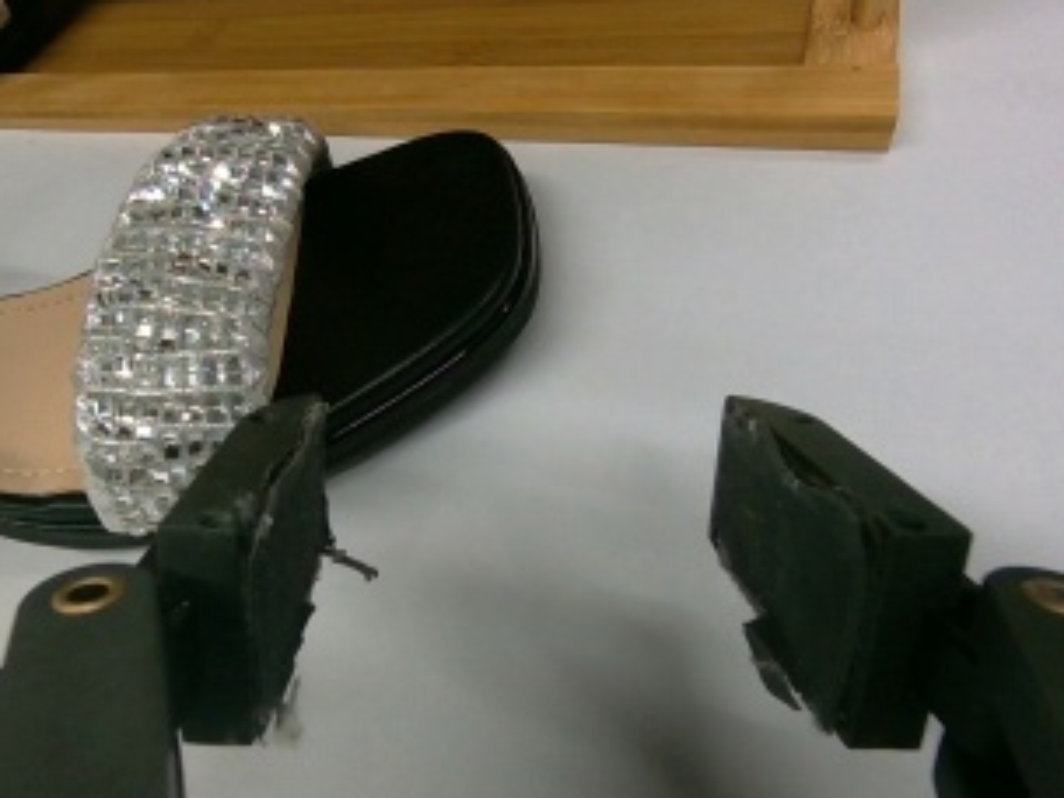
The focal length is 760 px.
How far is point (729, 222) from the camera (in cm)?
17.1
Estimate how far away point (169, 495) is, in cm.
12.8
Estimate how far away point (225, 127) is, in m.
0.155
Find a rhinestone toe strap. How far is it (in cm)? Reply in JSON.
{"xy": [173, 365], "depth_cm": 12.2}
